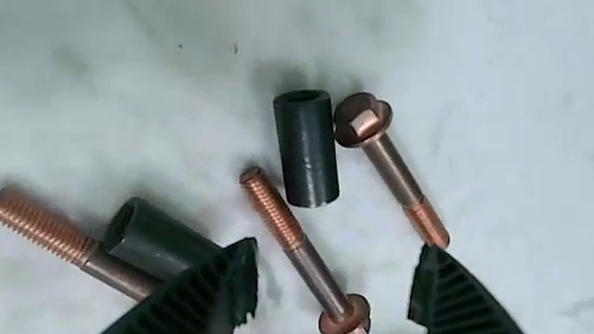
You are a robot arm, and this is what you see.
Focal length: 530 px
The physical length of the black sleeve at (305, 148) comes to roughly 36 millimeters.
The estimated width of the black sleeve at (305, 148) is 17 millimeters.
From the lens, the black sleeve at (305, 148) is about 156 millimeters away.
